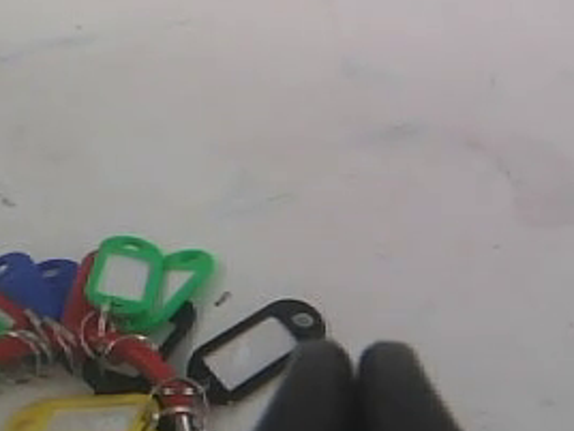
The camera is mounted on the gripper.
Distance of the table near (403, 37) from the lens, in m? 0.481m.
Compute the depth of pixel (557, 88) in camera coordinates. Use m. 0.439m.
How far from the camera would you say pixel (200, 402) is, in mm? 322mm.
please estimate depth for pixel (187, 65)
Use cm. 47.4cm.
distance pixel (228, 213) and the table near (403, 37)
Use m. 0.141m.
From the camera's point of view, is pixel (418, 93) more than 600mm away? No.
